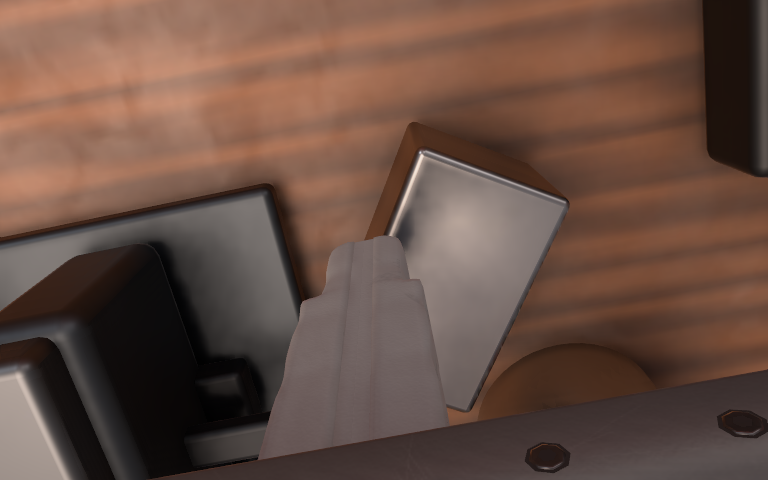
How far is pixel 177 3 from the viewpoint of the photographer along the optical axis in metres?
0.24

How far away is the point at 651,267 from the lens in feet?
0.90

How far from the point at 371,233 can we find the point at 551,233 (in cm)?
7.3

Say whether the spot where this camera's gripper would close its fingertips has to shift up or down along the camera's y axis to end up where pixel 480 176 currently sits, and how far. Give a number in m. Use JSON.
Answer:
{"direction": "up", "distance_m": 0.032}

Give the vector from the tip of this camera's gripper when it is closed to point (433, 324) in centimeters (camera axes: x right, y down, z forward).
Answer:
(2.1, 1.9, 3.1)

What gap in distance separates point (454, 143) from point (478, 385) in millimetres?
91

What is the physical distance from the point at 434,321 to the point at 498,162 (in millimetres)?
63

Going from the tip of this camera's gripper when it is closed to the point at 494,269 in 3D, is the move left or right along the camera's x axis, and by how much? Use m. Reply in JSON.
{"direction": "right", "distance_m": 0.042}

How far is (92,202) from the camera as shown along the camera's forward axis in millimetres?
262

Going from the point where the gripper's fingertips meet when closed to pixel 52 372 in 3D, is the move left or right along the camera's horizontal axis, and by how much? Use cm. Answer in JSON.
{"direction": "left", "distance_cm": 9.4}

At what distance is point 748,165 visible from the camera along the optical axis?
0.23 metres

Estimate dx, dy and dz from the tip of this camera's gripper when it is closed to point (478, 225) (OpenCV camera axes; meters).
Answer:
(0.035, -0.016, 0.019)

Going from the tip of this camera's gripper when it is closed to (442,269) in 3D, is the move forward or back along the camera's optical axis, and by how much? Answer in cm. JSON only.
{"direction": "forward", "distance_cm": 2.4}

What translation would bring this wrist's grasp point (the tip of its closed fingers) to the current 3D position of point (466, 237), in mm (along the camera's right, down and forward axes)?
(31, -12, 20)

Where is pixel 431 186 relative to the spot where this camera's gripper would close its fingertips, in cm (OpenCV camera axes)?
(1.9, -2.9, 1.4)

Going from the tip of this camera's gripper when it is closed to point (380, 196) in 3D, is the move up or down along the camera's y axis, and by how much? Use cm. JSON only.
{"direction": "up", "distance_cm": 3.0}

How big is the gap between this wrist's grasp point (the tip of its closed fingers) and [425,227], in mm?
30

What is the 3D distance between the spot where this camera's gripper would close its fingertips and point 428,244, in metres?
0.03

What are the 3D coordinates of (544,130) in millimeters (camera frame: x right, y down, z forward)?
(67, -46, 254)

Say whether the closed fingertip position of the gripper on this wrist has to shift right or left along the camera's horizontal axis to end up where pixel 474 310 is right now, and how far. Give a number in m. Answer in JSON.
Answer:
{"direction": "right", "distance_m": 0.035}
